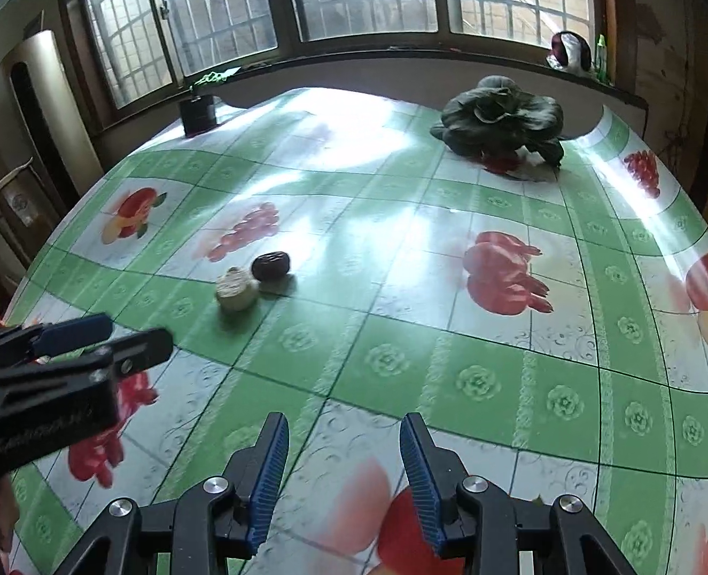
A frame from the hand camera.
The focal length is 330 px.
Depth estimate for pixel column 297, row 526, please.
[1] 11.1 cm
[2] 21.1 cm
1
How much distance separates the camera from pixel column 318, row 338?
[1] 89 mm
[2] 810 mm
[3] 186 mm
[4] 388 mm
3
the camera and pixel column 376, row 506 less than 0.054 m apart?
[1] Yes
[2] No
2
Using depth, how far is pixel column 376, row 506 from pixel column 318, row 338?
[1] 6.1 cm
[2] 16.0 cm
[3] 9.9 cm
3
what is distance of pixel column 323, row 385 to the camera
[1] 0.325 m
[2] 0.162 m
2
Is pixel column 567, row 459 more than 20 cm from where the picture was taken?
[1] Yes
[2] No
2
